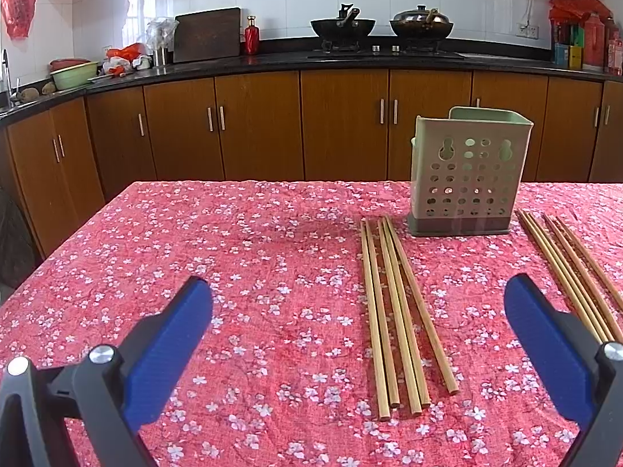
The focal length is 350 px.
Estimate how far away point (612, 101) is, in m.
1.536
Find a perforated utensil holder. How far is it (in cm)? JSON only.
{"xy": [468, 155], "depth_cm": 37.4}
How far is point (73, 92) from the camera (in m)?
1.257
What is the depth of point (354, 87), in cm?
145.9
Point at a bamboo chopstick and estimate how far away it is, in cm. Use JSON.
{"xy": [401, 253], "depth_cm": 37.0}
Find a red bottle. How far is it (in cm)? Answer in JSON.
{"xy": [252, 34], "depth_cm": 176.6}
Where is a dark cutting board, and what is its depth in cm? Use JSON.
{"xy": [211, 34], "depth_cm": 175.6}
